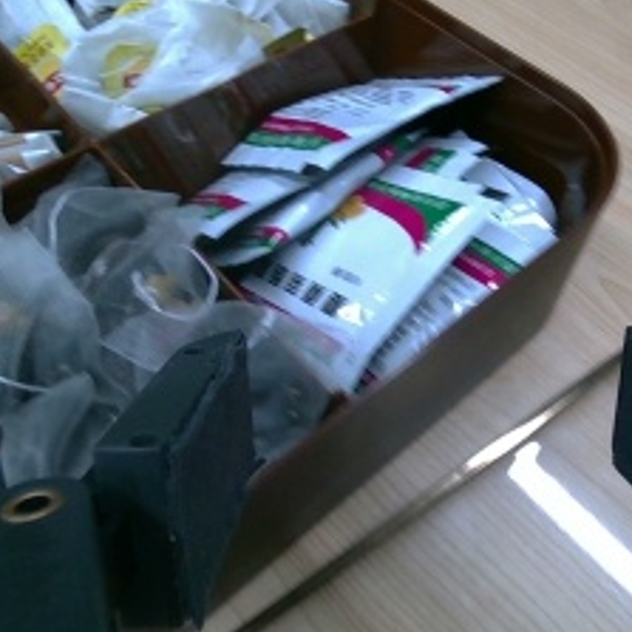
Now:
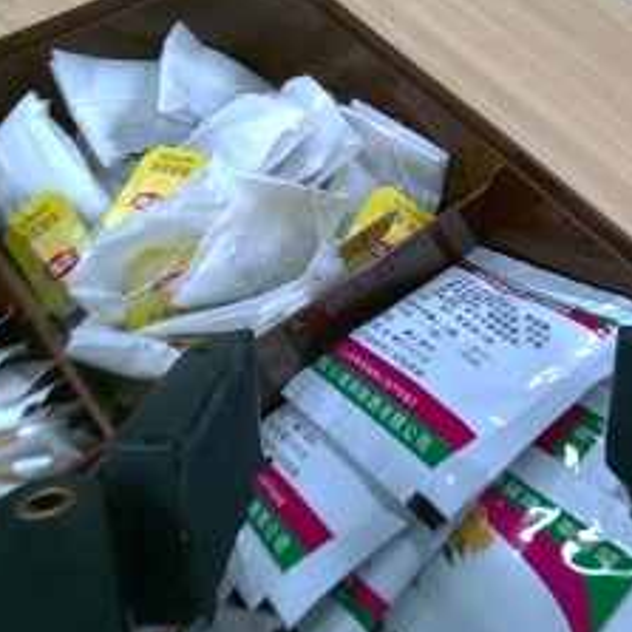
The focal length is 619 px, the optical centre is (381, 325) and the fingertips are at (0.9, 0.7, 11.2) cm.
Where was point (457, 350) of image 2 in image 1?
[347, 111]
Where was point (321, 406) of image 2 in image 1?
[249, 157]
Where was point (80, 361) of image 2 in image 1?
[69, 108]
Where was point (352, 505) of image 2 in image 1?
[263, 192]
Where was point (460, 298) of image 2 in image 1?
[354, 92]
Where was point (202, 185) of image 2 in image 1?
[161, 7]
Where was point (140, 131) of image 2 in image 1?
out of view
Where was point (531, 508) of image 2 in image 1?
[395, 193]
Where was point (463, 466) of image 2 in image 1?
[340, 152]
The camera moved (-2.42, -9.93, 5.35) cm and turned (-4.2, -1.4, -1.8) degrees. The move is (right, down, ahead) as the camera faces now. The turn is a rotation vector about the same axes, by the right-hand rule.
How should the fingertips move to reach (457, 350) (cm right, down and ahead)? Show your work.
Match in image 1: (347, 111)
Lens distortion: small
With the camera's turn undone = (347, 111) rotated by (4.2, 1.4, 1.8) degrees = (369, 58)
Disparity in y = 58 - 350 = -292 px
Pixels from centre = 58 - 325 = -267 px
Depth = (focal length * move down - pixels from centre * move ahead) / disparity = (619 * (-9.93) - (-267) * 5.35) / (-292) = (-6146.67 - (-1428.45)) / (-292) = -4718.22 / (-292) = 16.2 cm
Right of the camera = (x - centre x) * depth / focal length = (457 - 381) * 16.2 / 619 = 2.0 cm
Down from the camera = (y - centre y) * depth / focal length = (350 - 325) * 16.2 / 619 = 0.7 cm
Offset = (right, down, depth) - fingertips = (2.0, 0.7, 16.2) - (0.9, 0.7, 11.2) = (1.1, 0.0, 5.0) cm
Between the fingers? no
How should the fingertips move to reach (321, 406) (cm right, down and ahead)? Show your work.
Match in image 1: (249, 157)
Lens distortion: small
With the camera's turn undone = (249, 157) rotated by (4.2, 1.4, 1.8) degrees = (268, 104)
Disparity in y = 104 - 406 = -302 px
Pixels from centre = 104 - 325 = -221 px
Depth = (focal length * move down - pixels from centre * move ahead) / disparity = (619 * (-9.93) - (-221) * 5.35) / (-302) = (-6146.67 - (-1182.35)) / (-302) = -4964.32 / (-302) = 16.4 cm
Right of the camera = (x - centre x) * depth / focal length = (321 - 381) * 16.4 / 619 = -1.6 cm
Down from the camera = (y - centre y) * depth / focal length = (406 - 325) * 16.4 / 619 = 2.1 cm
Offset = (right, down, depth) - fingertips = (-1.6, 2.1, 16.4) - (0.9, 0.7, 11.2) = (-2.5, 1.4, 5.2) cm
Between the fingers? no
